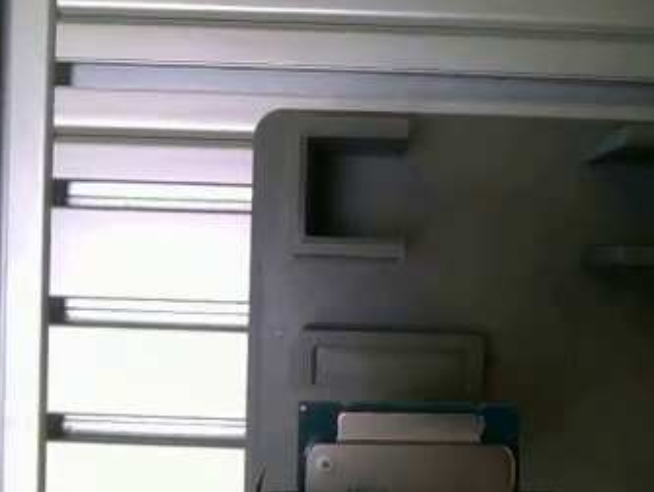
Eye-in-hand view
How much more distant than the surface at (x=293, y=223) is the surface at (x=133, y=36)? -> Looks like 4.7 centimetres.
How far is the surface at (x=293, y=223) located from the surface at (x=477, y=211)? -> Roughly 6.9 centimetres.
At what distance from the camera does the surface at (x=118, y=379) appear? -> Its depth is about 26.1 centimetres.
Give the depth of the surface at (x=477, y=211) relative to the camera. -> Its depth is about 25.1 centimetres.
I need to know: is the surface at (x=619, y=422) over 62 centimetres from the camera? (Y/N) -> N.
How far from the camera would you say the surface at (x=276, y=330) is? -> Maybe 25.2 centimetres.
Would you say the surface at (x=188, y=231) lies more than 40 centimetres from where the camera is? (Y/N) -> N.
